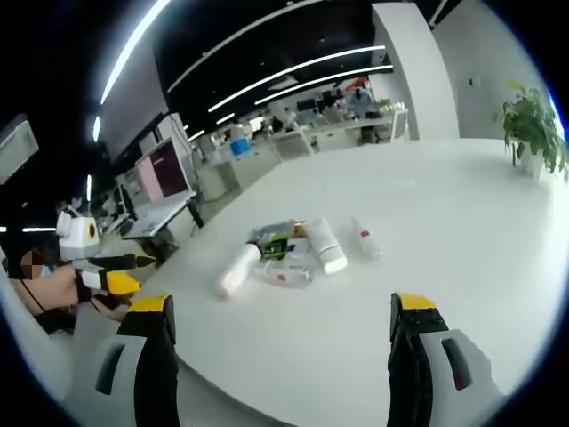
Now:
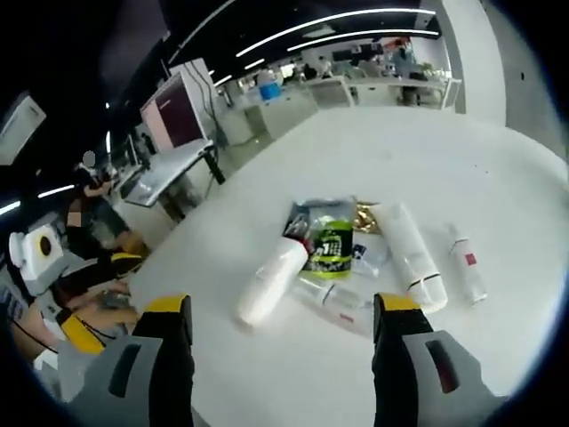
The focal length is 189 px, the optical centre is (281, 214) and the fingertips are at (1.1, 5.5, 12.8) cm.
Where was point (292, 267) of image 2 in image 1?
[250, 258]
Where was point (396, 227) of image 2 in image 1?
[315, 230]
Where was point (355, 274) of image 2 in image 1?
[288, 258]
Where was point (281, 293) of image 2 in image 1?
[245, 274]
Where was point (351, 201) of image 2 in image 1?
[290, 222]
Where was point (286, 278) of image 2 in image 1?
[247, 264]
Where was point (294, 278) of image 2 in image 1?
[253, 266]
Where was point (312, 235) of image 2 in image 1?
[263, 243]
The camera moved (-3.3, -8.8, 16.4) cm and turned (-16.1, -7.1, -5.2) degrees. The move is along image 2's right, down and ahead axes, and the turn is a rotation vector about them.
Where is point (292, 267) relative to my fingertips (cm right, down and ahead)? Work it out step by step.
Same point in image 1: (250, 258)
Lens distortion: small
With the camera's turn undone = (250, 258) rotated by (16.1, 7.1, 5.2) degrees = (273, 202)
Disparity in y = 202 - 267 = -65 px
Pixels from centre = 202 - 214 = -12 px
Depth = (focal length · move down - pixels from centre · move ahead) / disparity = (189 · (-8.8) - (-12) · 16.4) / (-65) = (-1663.2 - (-196.8)) / (-65) = -1466.4 / (-65) = 22.6 cm
Right of the camera ≈ 1.4 cm
Down from the camera ≈ 6.5 cm
Offset = (right, down, depth) - fingertips = (1.4, 6.5, 22.6) - (1.1, 5.5, 12.8) = (0.3, 1.0, 9.8) cm
If I closed now, would that point be between the fingertips? no
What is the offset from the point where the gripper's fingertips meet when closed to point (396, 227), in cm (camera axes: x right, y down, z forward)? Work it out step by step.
Same point in image 1: (315, 230)
Lens distortion: too large to triangulate
Depth by eye ≈ 22.5 cm
Right of the camera ≈ 16.0 cm
Down from the camera ≈ 1.8 cm
Offset = (right, down, depth) - fingertips = (16.0, 1.8, 22.5) - (1.1, 5.5, 12.8) = (14.9, -3.7, 9.7) cm
If I closed now, would that point be between the fingertips? no
